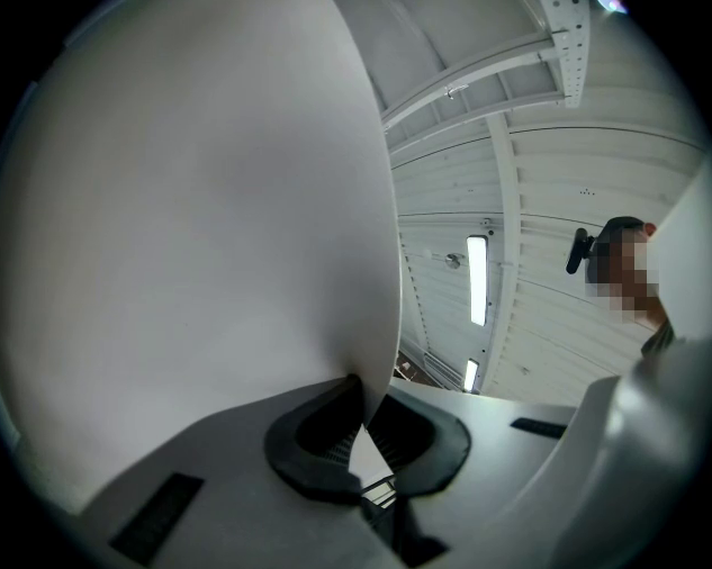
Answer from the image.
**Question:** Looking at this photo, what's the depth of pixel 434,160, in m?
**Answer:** 1.396m

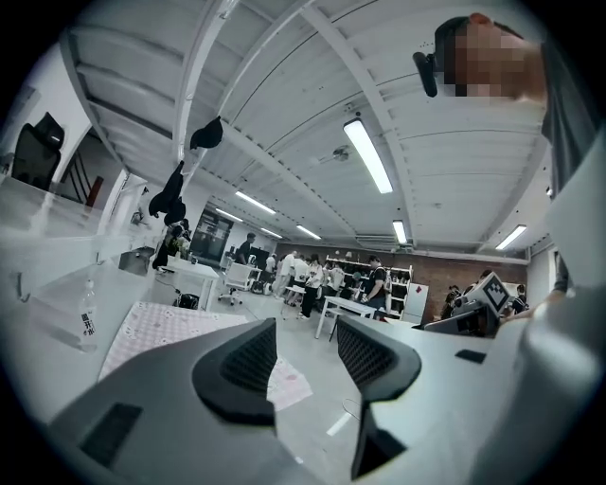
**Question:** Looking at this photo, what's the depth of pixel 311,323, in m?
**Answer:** 2.927m

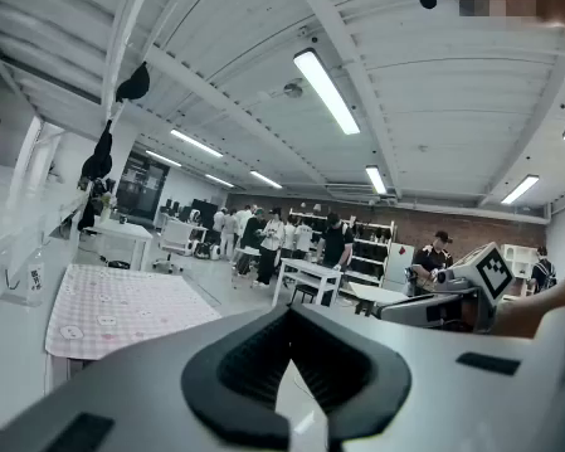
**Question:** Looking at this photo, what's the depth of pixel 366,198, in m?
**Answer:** 4.384m

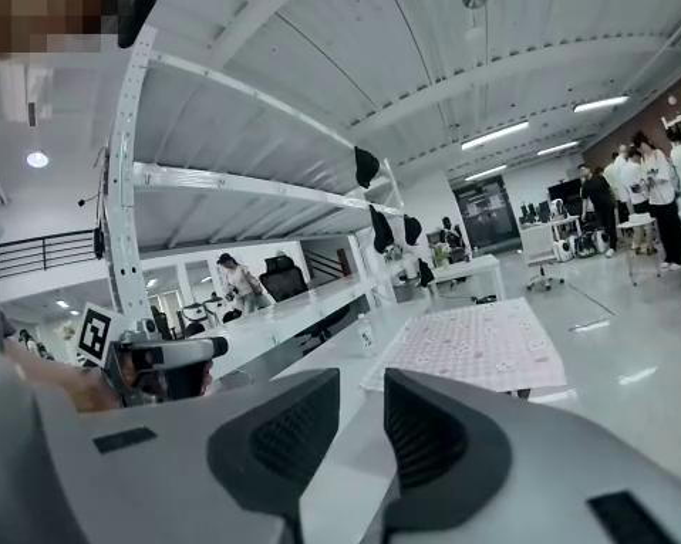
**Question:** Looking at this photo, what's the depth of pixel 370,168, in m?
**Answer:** 1.248m

